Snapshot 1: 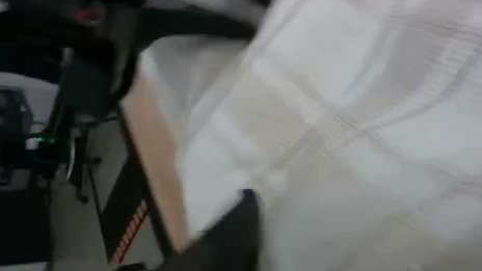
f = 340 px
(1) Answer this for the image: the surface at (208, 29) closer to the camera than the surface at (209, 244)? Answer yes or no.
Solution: No.
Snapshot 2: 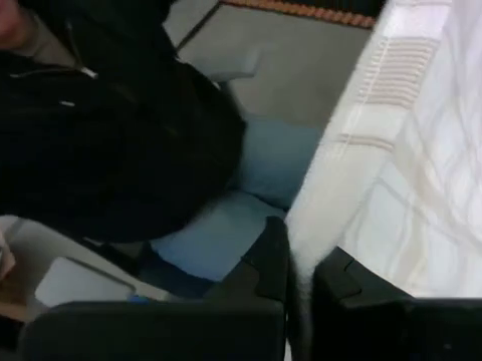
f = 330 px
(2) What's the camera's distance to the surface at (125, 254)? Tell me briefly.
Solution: Depth: 66.0 cm.
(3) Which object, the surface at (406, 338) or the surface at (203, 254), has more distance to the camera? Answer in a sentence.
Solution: It would be the surface at (203, 254).
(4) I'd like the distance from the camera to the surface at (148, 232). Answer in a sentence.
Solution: The surface at (148, 232) sits about 55.7 cm away.
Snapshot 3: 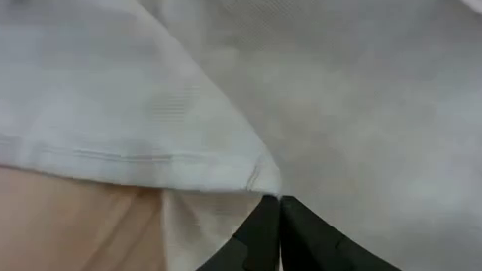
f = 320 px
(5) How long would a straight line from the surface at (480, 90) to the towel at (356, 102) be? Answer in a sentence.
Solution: It comes to 7.3 cm.
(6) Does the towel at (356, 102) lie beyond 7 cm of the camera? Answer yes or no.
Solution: Yes.
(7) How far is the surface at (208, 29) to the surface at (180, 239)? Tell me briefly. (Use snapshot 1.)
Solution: About 16.4 cm, straight-line.
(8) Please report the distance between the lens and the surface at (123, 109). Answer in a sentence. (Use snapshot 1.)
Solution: I'd estimate 42.9 cm.
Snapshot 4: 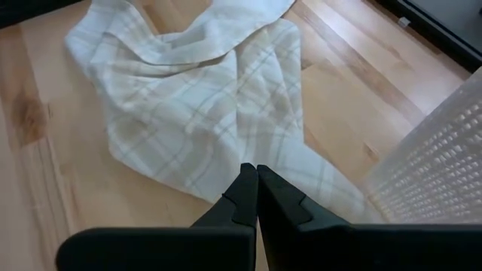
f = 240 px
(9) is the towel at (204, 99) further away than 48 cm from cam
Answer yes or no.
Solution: No.
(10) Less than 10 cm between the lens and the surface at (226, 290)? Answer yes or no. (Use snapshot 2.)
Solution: Yes.
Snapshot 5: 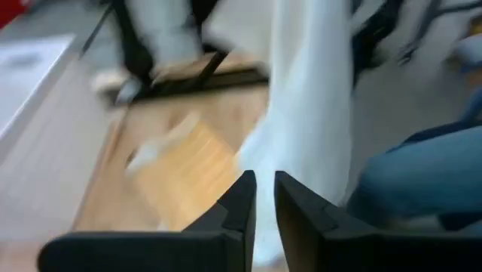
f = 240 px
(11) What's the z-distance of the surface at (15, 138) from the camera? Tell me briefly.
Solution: About 35.9 cm.
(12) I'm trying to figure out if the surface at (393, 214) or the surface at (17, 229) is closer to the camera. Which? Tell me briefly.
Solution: Going with the surface at (17, 229).
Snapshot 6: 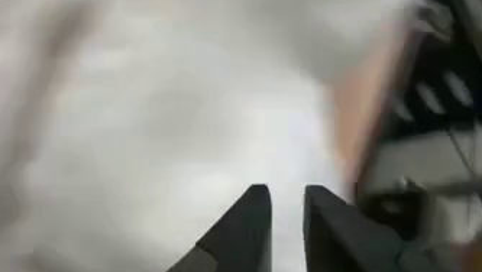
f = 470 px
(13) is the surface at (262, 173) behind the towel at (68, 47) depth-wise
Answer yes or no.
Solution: Yes.
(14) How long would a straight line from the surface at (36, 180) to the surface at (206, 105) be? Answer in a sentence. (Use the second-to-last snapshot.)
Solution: That's roughly 38.8 cm.
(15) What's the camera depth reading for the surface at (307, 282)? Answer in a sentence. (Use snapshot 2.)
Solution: The camera is 7.8 cm from the surface at (307, 282).
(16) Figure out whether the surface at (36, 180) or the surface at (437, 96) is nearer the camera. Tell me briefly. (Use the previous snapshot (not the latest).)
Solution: The surface at (36, 180), I think.
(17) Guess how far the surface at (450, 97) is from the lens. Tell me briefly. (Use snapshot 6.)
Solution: Roughly 64.1 cm from the viewpoint.
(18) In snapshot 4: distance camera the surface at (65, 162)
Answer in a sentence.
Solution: It's roughly 28.6 cm from the lens.
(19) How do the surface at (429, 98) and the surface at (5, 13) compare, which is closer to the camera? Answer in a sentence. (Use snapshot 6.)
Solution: The surface at (5, 13) is closer to the camera.
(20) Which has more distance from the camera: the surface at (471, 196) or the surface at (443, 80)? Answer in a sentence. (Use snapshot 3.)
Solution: The surface at (443, 80), it's more distant.
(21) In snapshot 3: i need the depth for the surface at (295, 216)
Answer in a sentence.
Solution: The surface at (295, 216) sits about 8.5 cm away.
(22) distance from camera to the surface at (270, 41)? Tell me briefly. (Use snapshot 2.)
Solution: Estimated at 191.8 cm.
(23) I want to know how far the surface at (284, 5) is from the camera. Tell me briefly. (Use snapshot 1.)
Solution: Somewhere near 19.1 cm.
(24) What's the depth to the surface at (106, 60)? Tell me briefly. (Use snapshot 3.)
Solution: Depth: 17.8 cm.
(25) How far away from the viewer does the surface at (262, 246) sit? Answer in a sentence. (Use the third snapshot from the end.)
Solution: The camera is 24.4 cm from the surface at (262, 246).
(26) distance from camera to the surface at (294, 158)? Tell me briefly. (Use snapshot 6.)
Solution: Maybe 22.8 cm.
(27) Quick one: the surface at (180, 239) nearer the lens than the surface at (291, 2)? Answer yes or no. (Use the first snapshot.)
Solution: No.
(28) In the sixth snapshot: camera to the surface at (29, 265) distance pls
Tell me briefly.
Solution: About 13.0 cm from the camera.
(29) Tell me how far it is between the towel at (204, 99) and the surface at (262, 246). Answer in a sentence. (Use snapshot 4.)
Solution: The distance is about 16.2 cm.
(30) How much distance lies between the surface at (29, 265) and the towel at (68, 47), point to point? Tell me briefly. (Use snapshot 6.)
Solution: Approximately 7.0 cm.
